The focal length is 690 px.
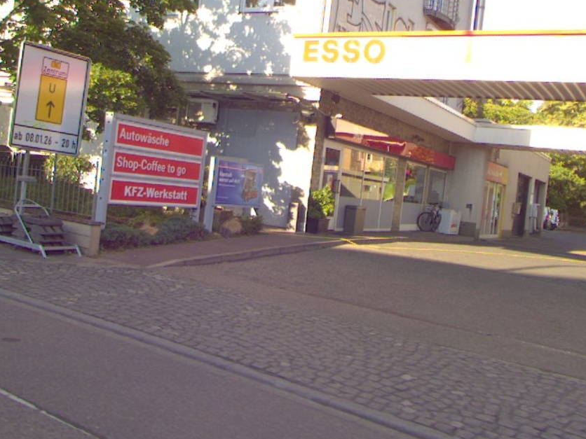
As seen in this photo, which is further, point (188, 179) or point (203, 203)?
point (203, 203)

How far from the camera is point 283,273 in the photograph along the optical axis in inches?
447

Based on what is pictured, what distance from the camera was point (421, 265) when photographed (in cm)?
1418

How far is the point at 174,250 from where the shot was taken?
459 inches

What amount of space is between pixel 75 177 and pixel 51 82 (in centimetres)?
622

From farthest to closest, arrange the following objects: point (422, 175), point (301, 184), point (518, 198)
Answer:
point (518, 198) → point (422, 175) → point (301, 184)

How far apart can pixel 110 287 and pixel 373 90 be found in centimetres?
944

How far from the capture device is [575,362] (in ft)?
24.0

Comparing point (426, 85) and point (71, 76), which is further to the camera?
point (426, 85)

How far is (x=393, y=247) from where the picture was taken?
17336 mm

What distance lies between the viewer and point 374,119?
64.9 feet

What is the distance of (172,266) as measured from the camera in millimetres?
10395

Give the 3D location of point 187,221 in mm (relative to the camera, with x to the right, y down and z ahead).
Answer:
(-1958, 34, 12738)

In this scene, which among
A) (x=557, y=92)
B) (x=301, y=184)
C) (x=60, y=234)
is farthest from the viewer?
(x=301, y=184)

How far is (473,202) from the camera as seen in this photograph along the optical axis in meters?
26.7

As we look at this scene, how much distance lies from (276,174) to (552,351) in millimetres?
10085

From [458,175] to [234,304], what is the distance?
66.7ft

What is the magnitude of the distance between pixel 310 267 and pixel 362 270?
998 mm

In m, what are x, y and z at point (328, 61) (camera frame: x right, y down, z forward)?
(0.74, -3.26, 14.71)

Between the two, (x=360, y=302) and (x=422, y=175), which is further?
(x=422, y=175)

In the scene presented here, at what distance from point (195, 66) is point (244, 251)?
768cm

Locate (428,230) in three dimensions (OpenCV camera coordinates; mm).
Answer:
(4696, 350, 24359)

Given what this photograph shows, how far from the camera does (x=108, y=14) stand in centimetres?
1661
